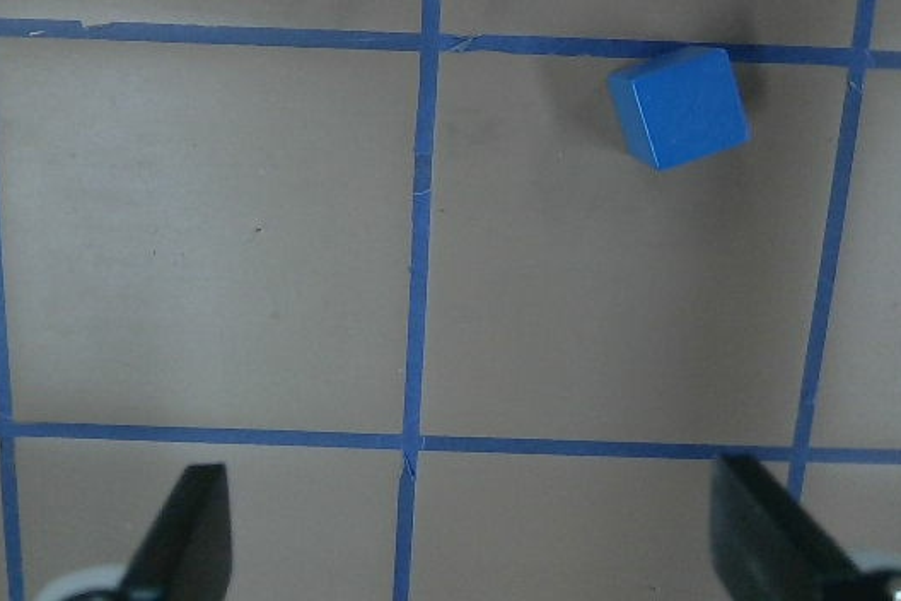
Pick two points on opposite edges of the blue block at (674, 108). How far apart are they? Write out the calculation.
True size ≈ 6.0 cm
Endpoints: (622, 125), (738, 88)
Size in pixels = √((738 − 622)² + (125 − 88)²) = 122 px
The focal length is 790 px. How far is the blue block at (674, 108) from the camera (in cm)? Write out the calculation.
Distance = focal length × true size / size in pixels = 790 × 6.0 / 122 = 38.9 cm
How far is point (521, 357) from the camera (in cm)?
46.9
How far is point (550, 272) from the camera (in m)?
0.46
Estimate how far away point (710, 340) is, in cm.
46.7
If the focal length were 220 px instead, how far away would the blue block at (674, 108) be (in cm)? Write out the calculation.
Distance = focal length × true size / size in pixels = 220 × 6.0 / 122 = 10.8 cm
